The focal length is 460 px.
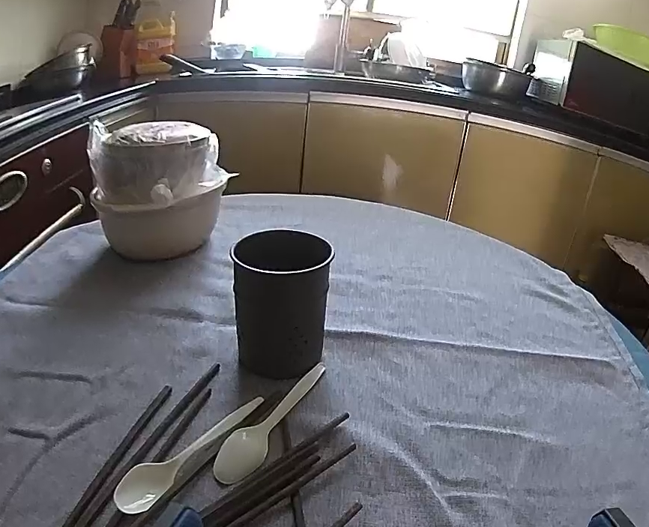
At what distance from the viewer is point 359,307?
18.96 inches

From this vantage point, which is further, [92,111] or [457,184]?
[457,184]

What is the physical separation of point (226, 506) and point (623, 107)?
63.24 inches

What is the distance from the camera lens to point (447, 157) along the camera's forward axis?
4.020 feet

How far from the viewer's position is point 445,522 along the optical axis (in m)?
0.25

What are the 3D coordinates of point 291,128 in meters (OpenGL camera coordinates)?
(-0.096, 0.368, -1.214)

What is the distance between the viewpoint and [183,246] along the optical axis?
561 millimetres

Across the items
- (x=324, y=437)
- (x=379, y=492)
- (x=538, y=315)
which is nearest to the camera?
(x=379, y=492)

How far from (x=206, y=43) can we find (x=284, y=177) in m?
0.81

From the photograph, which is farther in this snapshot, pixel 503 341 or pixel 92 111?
pixel 92 111

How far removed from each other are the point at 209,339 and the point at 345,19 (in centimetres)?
139.9

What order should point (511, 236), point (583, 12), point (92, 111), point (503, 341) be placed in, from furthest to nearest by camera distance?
point (583, 12) → point (511, 236) → point (92, 111) → point (503, 341)

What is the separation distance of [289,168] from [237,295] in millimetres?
949

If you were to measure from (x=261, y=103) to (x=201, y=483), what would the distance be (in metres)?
1.08

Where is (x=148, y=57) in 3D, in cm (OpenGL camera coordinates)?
(-68.1, 81.5, -155.2)

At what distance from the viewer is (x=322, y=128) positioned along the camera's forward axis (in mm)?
1213

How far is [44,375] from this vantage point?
36.1 centimetres

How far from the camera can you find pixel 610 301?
4.442 ft

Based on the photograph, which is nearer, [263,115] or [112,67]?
[263,115]

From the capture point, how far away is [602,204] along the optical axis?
1.23m

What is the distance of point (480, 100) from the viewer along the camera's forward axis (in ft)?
3.92

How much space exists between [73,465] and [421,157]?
1136 millimetres

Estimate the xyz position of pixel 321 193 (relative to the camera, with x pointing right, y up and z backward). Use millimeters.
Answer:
(-12, 197, -1291)
